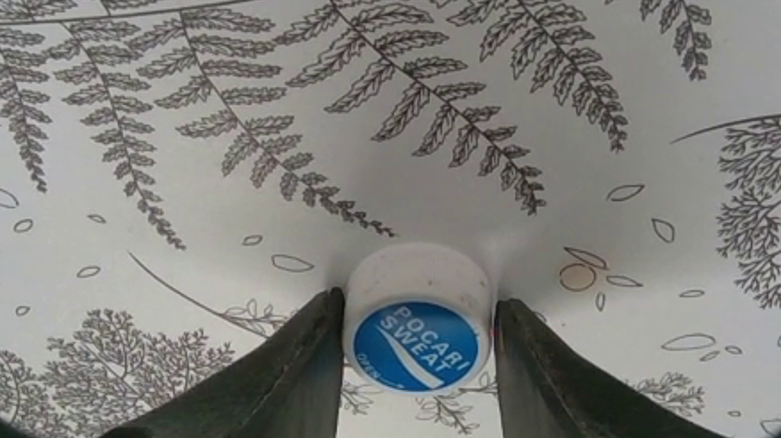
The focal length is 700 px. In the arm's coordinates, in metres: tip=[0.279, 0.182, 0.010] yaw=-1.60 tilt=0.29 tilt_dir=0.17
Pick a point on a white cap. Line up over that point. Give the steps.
White cap: pixel (419, 301)
Spot straight below the gripper: (417, 309)
Gap right in the picture ≈ 0.001 m
Gap up in the picture ≈ 0.013 m
Picture right, in the arm's axes = (cos(yaw), sin(yaw)) = (cos(-1.60), sin(-1.60)) = (-0.029, -1.000)
Picture up, in the arm's axes = (-sin(yaw), cos(yaw)) = (1.000, -0.029)
Move = gap right × picture right + gap up × picture up = 0.001 × (-0.029, -1.000) + 0.013 × (1.000, -0.029) = (0.013, -0.001) m
Target = tip + move = (0.279, 0.182) + (0.013, -0.001) = (0.292, 0.181) m
Distance to move = √(0.013² + (-0.001)²) = 0.013 m
Lined up before moving (within 0.02 m)? 0.013 < 0.02, so yes
